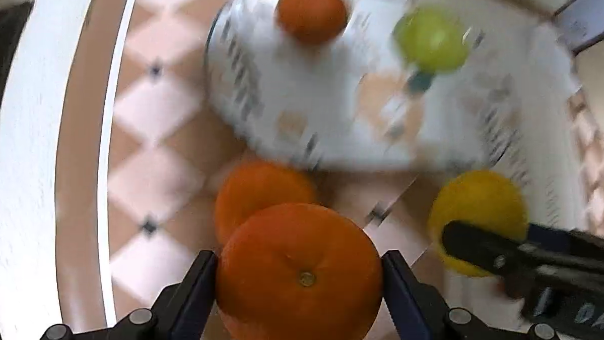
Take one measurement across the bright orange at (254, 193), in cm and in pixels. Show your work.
Real span ≈ 5.5 cm
Edge pixels: (214, 212), (300, 173)
Span in the image = √((300 - 214)² + (212 - 173)²) = 94 px
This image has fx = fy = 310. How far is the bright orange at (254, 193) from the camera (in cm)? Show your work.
Distance from the camera = focal length · real span / span in the image = 310 · 5.5 / 94 = 18.1 cm
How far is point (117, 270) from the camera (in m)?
0.187
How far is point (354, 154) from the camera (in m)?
0.209
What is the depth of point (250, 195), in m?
0.168
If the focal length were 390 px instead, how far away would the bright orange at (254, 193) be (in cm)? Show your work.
Distance from the camera = focal length · real span / span in the image = 390 · 5.5 / 94 = 22.8 cm
